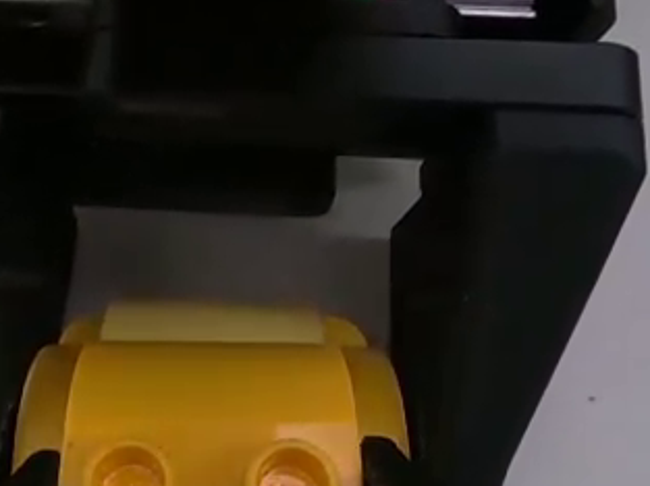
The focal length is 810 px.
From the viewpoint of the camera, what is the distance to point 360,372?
102 millimetres

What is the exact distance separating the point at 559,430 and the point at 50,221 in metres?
0.10

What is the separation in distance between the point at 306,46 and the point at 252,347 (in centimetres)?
3.7

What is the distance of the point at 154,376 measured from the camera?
3.66 inches

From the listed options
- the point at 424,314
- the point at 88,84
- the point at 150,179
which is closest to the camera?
the point at 88,84

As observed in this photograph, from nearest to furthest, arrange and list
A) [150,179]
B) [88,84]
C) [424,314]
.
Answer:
[88,84], [424,314], [150,179]

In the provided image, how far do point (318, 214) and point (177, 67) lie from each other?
6.7 centimetres

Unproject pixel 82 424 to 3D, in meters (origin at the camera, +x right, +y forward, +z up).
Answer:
(-0.027, 0.088, -0.020)

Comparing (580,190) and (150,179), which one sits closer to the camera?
(580,190)

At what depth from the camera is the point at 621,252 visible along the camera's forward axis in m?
0.18

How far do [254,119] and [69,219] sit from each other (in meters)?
0.06

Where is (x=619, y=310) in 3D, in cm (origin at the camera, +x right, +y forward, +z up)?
(5.7, 17.0, -1.3)

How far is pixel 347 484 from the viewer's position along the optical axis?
0.284 feet

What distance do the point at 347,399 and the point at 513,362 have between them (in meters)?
0.02

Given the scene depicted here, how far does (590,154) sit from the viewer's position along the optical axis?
9.8 cm

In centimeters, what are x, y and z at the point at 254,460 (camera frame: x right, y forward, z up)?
(-0.7, 8.4, -2.2)

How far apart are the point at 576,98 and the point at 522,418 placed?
0.130ft

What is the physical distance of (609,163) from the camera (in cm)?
9.8

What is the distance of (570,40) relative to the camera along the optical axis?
0.11m

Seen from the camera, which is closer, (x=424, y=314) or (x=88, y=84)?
(x=88, y=84)

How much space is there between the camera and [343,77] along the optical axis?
9.8 cm

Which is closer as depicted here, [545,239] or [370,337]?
[545,239]

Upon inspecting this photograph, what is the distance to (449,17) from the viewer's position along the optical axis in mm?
104
